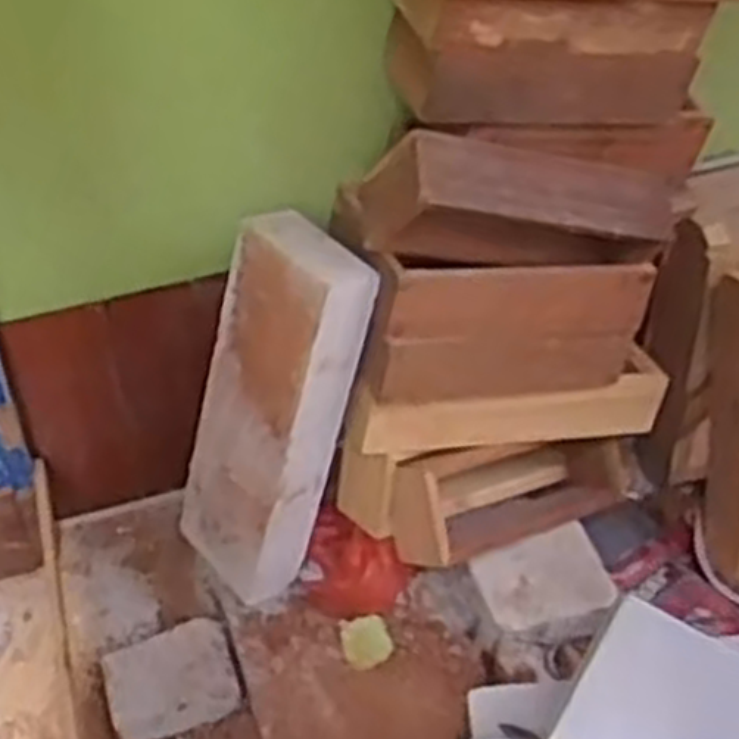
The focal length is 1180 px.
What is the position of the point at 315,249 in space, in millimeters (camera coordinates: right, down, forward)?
(-75, -167, 1635)

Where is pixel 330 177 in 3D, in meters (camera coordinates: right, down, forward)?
(-0.064, -0.312, 1.913)

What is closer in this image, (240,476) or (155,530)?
(240,476)

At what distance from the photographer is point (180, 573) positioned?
2.13 m

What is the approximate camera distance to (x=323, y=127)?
184.5cm

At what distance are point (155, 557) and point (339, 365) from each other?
27.52 inches

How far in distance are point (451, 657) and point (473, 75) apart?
87.8 centimetres

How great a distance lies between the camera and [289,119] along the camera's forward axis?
5.984 feet

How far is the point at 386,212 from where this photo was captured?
159.9cm

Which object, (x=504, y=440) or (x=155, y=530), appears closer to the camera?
(x=504, y=440)

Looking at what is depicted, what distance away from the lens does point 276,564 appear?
1899mm

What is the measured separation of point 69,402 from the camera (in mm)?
1925

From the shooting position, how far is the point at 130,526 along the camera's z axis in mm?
2149

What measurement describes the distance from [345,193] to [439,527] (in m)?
0.54

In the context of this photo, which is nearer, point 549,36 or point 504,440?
point 549,36

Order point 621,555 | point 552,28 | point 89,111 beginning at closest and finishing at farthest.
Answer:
1. point 552,28
2. point 89,111
3. point 621,555

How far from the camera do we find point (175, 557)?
2146mm

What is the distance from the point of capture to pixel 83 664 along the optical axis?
6.295 feet

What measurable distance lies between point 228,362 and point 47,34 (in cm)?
54.7

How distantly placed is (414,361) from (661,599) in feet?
2.11

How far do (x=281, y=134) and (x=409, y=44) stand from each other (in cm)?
31.3

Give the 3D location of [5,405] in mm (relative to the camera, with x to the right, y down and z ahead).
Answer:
(-572, 57, 1817)

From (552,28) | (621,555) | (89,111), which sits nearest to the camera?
(552,28)
